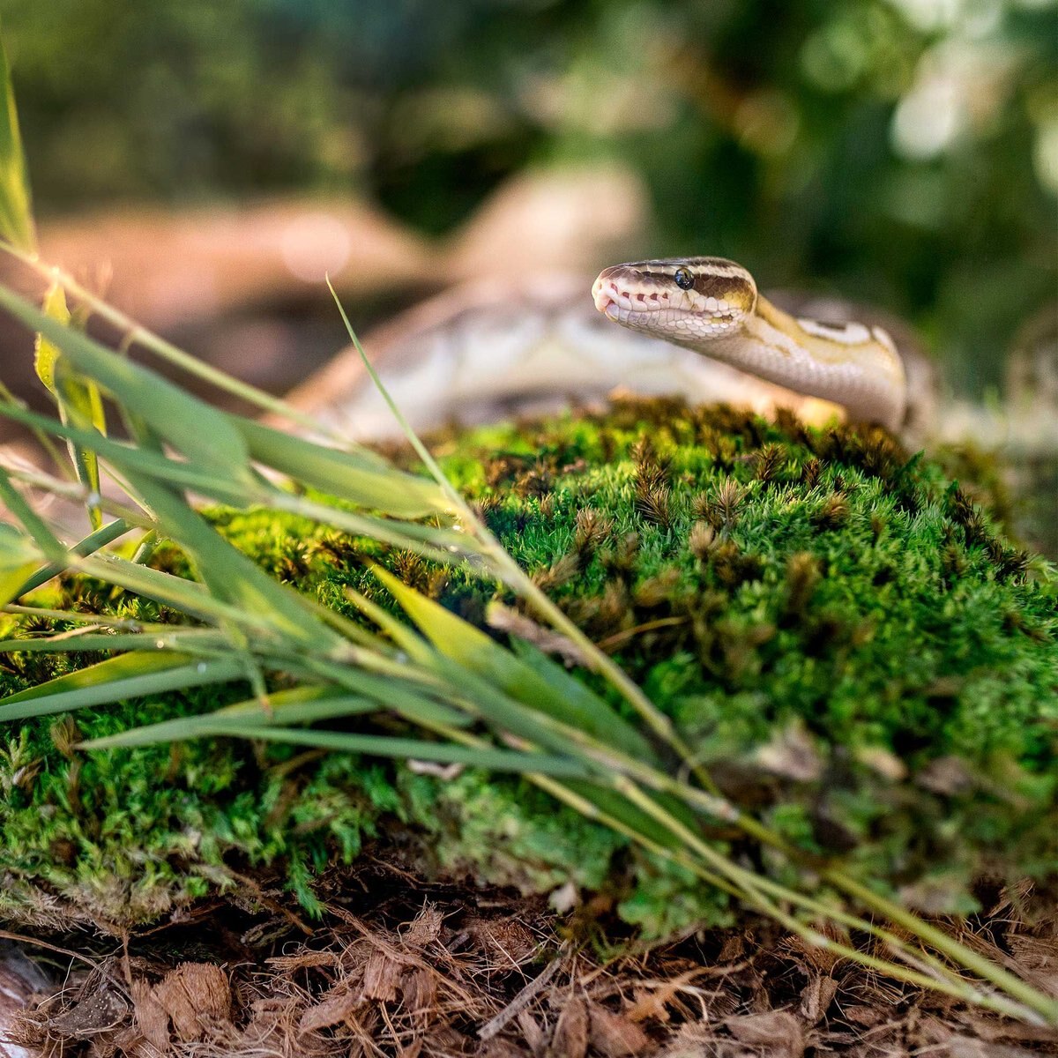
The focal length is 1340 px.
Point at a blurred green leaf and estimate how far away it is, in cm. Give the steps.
Pixel: (515, 672)
Opposite edges: (371, 568), (651, 756)
Size in the image = √((651 - 371)² + (756 - 568)²) = 337 px
Actual size ≈ 6.8 cm
Distance = focal length × actual size / size in the image = 1340 × 6.8 / 337 = 27.0 cm
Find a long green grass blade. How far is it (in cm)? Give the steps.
Pixel: (406, 749)
Opposite edges: (84, 745), (583, 766)
Size in the image = √((583 - 84)² + (766 - 745)²) = 499 px
Actual size ≈ 9.9 cm
Distance = focal length × actual size / size in the image = 1340 × 9.9 / 499 = 26.6 cm
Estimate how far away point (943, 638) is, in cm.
28.9
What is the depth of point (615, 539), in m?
0.313
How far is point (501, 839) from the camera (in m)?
0.278
